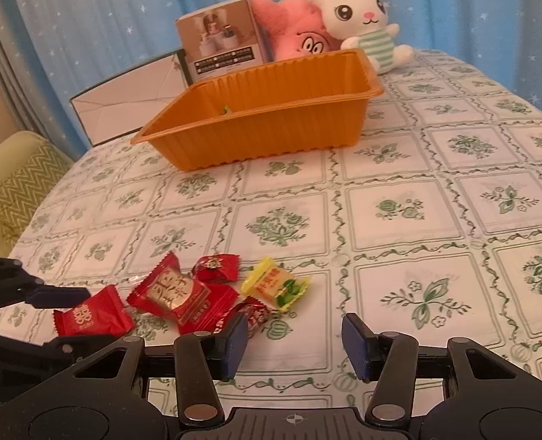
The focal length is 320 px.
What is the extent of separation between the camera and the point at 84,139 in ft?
4.150

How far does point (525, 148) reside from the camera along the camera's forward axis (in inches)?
10.07

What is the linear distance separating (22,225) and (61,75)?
622mm

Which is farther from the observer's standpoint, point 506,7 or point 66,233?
point 506,7

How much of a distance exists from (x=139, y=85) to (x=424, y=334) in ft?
1.980

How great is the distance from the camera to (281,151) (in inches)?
13.47

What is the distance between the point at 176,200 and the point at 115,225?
0.082m

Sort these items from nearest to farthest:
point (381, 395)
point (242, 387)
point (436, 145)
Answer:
point (381, 395), point (242, 387), point (436, 145)

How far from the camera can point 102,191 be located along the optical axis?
42.1 centimetres

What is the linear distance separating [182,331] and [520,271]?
0.228 m

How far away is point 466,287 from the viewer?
172 mm

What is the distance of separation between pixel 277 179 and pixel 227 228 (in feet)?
0.244

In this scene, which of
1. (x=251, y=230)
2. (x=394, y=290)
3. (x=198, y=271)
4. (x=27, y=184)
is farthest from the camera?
(x=27, y=184)

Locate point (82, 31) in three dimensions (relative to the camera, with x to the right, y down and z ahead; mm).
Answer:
(-696, -698, 868)

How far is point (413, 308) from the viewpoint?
0.570 feet

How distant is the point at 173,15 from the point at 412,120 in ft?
2.588

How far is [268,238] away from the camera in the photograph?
256mm

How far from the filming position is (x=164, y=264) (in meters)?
0.227

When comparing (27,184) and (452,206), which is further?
(27,184)

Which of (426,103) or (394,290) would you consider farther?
(426,103)

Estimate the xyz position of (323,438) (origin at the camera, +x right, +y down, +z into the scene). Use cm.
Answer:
(0.9, 3.9, 4.7)

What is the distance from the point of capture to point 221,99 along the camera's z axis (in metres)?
0.482

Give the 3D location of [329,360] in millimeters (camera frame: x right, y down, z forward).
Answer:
(32, 78, 165)
